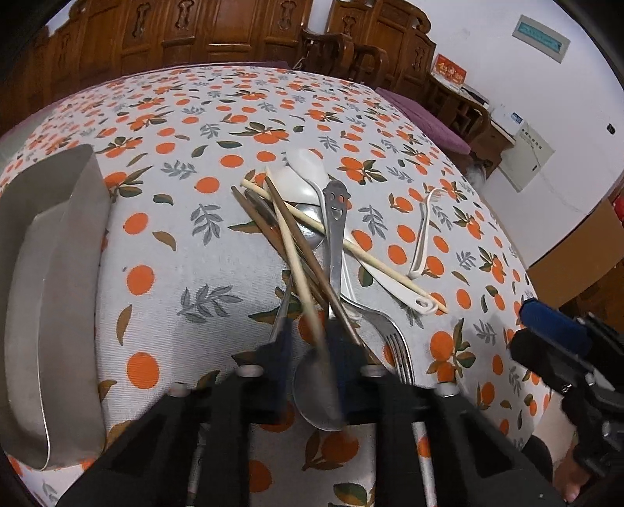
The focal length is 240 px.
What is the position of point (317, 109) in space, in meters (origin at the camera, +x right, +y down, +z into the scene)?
(0.009, -0.244, 0.318)

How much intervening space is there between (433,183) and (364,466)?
32.5cm

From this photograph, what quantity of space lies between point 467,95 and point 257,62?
1.34m

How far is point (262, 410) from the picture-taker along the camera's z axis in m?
0.07

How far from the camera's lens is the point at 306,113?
29.7cm

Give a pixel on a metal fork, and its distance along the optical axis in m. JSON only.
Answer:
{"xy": [394, 339], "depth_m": 0.141}

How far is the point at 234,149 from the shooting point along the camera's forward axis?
210 millimetres

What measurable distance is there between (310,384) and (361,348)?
4.7 cm

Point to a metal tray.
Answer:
(59,242)

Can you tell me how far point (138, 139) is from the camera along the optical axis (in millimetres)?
189

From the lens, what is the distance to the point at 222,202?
17.1cm

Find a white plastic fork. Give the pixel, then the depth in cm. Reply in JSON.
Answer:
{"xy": [419, 242], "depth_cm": 20.7}

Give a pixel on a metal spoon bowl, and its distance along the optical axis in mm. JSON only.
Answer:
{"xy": [315, 394], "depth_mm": 117}

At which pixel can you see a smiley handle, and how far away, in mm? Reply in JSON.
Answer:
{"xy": [336, 218], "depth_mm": 161}

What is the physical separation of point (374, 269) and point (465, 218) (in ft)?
0.64

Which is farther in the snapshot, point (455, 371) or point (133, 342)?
point (455, 371)

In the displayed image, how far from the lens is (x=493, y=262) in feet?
0.78

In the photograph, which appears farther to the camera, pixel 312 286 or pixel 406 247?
pixel 406 247

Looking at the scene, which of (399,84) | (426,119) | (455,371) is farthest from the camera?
(399,84)

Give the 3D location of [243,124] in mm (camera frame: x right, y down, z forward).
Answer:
(-81, -167, 241)

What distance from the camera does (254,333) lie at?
0.13 metres

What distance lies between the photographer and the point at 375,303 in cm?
16.1
